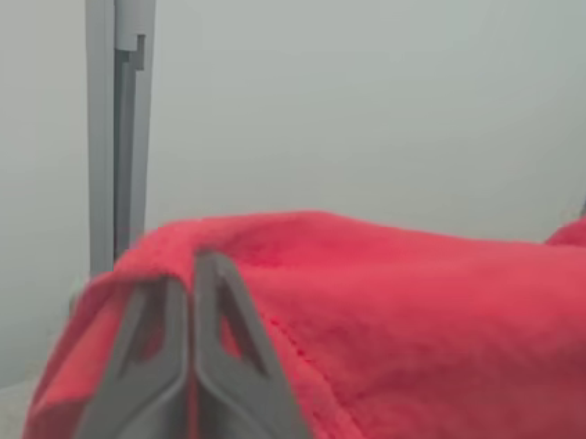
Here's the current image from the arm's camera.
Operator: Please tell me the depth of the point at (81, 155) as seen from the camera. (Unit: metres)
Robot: Close to 0.638 m.
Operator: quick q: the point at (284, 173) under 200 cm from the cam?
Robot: yes
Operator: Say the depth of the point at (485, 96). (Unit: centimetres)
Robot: The camera is 101.5 cm from the point at (485, 96).
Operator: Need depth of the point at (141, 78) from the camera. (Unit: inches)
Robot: I'd say 25.8 in.
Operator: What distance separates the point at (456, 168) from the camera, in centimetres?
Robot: The depth is 105.8 cm.
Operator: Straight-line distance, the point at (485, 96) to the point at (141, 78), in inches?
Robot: Best guess: 21.9 in.
